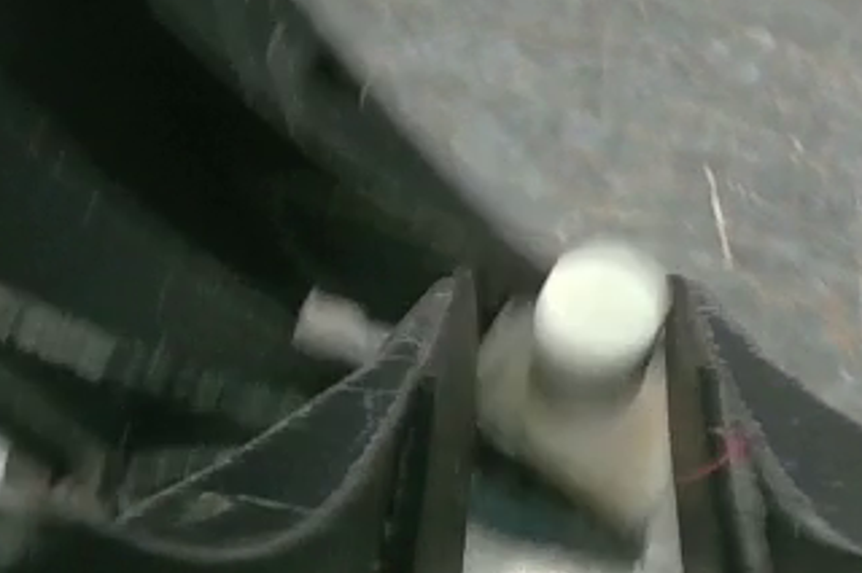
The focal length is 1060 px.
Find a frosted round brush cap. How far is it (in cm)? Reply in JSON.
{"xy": [604, 291], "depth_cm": 13.2}
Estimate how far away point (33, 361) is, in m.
0.13
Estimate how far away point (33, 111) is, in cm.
14.1
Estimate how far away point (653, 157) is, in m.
0.67
